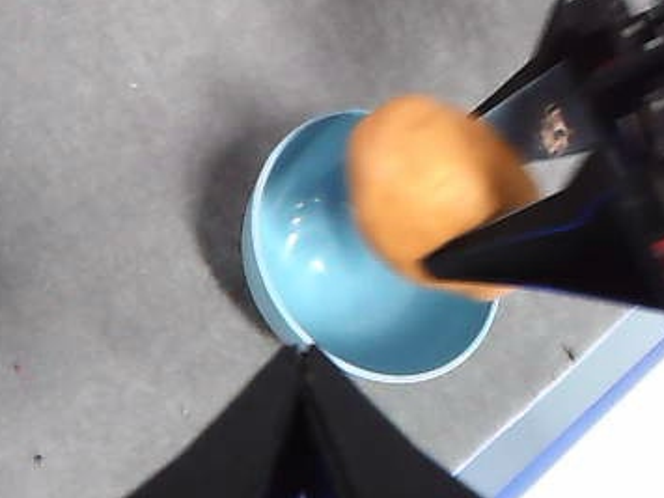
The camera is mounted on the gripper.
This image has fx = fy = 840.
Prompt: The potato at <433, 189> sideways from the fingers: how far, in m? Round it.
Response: Right by 0.04 m

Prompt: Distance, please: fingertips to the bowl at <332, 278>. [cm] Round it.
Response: 28 cm

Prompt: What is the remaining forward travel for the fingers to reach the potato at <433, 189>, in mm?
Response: 161 mm

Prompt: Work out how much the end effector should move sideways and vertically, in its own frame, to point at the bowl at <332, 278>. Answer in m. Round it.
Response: Right by 0.01 m, then down by 0.10 m

